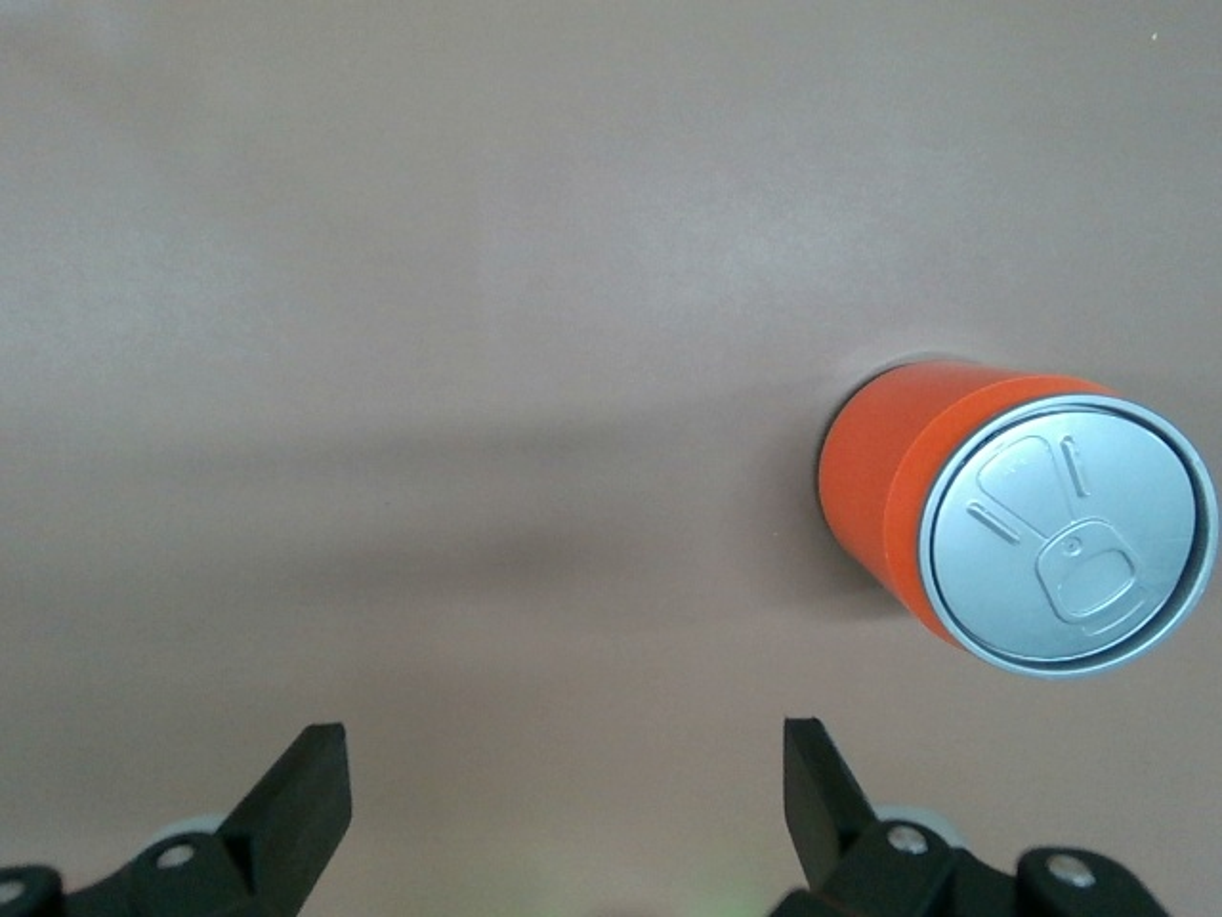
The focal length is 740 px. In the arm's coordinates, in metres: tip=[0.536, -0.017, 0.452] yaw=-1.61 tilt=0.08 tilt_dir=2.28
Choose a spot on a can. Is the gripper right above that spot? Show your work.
Can: pixel (1011, 526)
Where the gripper would land: (627, 441)
Offset right in the picture ≈ 0.221 m
Offset up in the picture ≈ -0.020 m
Picture right, in the arm's axes = (cos(yaw), sin(yaw)) = (cos(-1.61), sin(-1.61)) = (-0.039, -0.999)
Picture up, in the arm's axes = (-sin(yaw), cos(yaw)) = (0.999, -0.039)
Move = offset right × picture right + offset up × picture up = 0.221 × (-0.039, -0.999) + (-0.020) × (0.999, -0.039) = (-0.029, -0.220) m
New position = tip + move = (0.536, -0.017) + (-0.029, -0.220) = (0.507, -0.237) m
Length of the move = √((-0.029)² + (-0.220)²) = 0.222 m
Lined up (within 0.02 m)? 0.222 ≥ 0.02, so no
